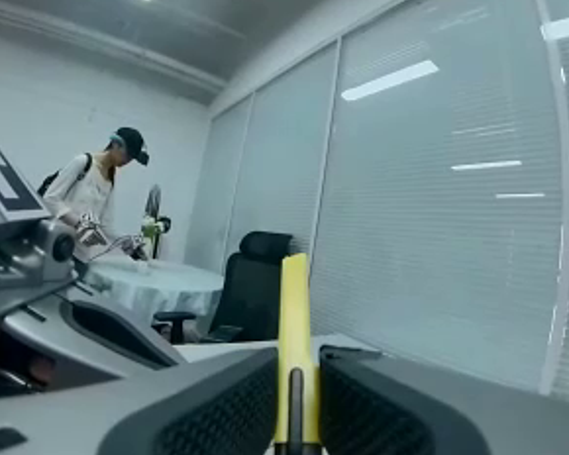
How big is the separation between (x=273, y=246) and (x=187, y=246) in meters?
2.112

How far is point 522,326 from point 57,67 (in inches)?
180.65

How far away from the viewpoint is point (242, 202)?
2396 mm

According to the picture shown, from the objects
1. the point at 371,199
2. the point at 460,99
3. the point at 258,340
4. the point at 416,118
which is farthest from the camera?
the point at 258,340

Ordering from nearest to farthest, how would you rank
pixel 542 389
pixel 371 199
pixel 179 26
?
pixel 542 389 → pixel 371 199 → pixel 179 26

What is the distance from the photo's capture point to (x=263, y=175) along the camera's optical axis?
85.55 inches

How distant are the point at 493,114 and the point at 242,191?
191.7cm

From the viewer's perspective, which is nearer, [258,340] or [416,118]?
[416,118]

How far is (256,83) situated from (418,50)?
1773 millimetres

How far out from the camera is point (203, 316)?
1.821 m

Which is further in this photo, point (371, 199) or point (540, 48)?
point (371, 199)

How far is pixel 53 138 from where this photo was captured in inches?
111.70

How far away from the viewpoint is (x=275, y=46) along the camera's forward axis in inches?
93.60

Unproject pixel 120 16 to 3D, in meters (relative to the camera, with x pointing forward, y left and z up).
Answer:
(2.883, 2.071, 2.571)

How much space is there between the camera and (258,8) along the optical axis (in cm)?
276.9

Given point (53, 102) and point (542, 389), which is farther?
point (53, 102)

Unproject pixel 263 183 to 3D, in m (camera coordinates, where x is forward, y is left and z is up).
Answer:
(2.154, 0.153, 0.324)

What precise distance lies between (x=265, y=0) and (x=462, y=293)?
3259 millimetres

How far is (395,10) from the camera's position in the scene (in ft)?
4.170

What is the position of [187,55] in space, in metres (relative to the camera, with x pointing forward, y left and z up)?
(3.379, 1.284, 2.209)

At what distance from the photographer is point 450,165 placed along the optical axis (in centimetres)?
98.4

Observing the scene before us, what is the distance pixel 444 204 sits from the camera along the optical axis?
0.991 m

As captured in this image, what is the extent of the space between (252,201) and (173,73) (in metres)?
2.077
